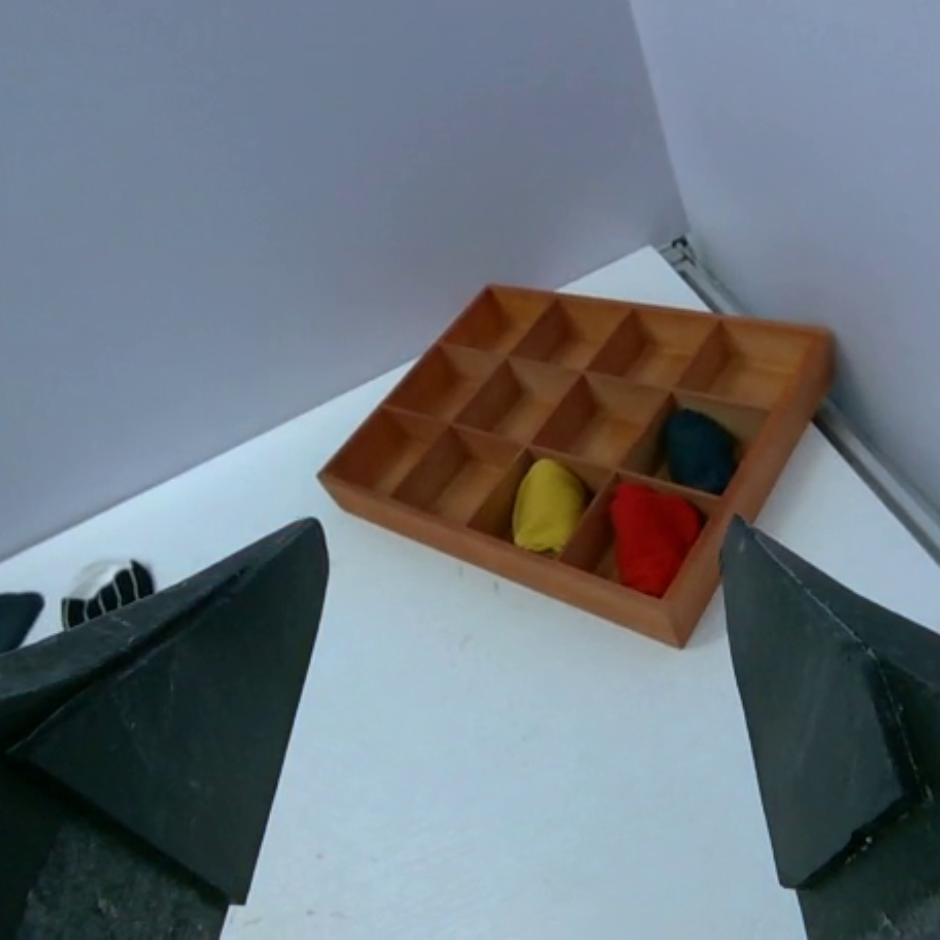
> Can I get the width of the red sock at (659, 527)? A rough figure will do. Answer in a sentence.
A grasp on the red sock at (659, 527) requires a jaw opening of about 0.05 m.
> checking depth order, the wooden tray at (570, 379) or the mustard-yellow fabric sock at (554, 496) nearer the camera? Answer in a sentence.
Of the wooden tray at (570, 379) and the mustard-yellow fabric sock at (554, 496), the one in front from the camera's view is the mustard-yellow fabric sock.
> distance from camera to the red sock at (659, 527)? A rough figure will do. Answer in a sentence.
The picture puts the red sock at (659, 527) at a depth of 0.53 m.
